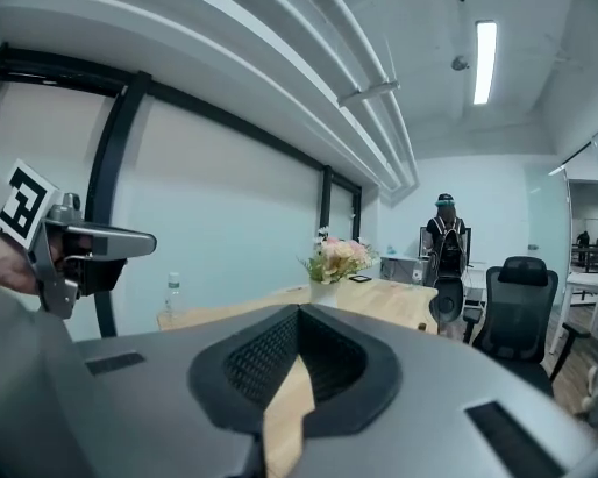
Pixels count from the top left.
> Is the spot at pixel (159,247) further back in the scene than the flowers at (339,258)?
yes
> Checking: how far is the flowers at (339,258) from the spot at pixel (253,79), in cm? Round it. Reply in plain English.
As the crow flies, the flowers at (339,258) to the spot at pixel (253,79) is 99 centimetres.
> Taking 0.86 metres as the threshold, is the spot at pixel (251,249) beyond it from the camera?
yes
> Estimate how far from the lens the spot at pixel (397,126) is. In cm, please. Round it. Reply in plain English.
Measured from the camera, the spot at pixel (397,126) is 117 centimetres away.
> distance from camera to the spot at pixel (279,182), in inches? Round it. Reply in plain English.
Seen from the camera, the spot at pixel (279,182) lies at a depth of 55 inches.
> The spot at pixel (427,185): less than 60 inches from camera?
no
